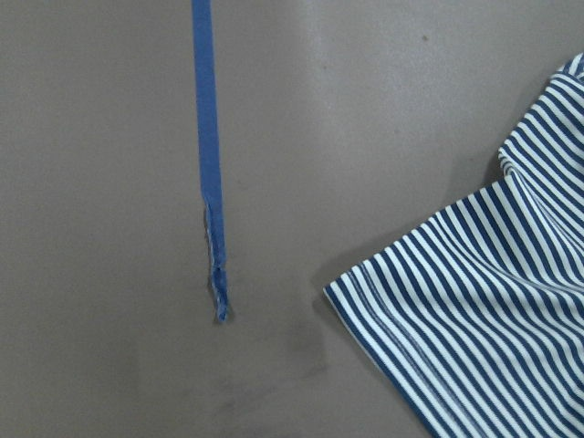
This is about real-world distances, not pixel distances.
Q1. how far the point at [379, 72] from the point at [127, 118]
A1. 0.136 meters

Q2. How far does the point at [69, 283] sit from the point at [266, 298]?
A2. 0.093 meters

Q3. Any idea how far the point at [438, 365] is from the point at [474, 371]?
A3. 0.019 meters

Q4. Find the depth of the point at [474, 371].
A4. 0.209 meters

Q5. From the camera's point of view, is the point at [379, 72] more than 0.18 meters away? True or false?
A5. true

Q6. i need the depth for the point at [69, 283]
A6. 0.199 meters

